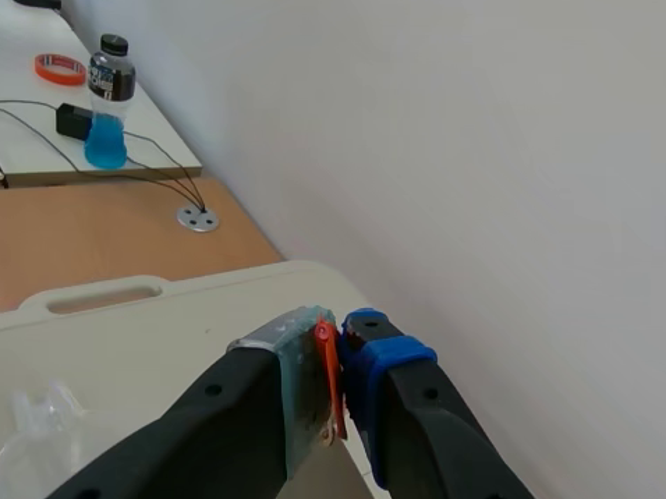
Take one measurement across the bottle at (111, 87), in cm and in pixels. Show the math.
Physical span ≈ 22.5 cm
Edge pixels: (107, 168), (114, 36)
Span in pixels = √((114 - 107)² + (168 - 36)²) = 132 px
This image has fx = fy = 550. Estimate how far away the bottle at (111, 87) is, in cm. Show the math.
Depth = focal length · physical span / span in pixels = 550 · 22.5 / 132 = 93.8 cm
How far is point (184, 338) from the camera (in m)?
0.517
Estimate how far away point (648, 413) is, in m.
0.594
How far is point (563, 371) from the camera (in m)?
0.657
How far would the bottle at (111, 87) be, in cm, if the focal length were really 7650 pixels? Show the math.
Depth = focal length · physical span / span in pixels = 7650 · 22.5 / 132 = 1304.0 cm
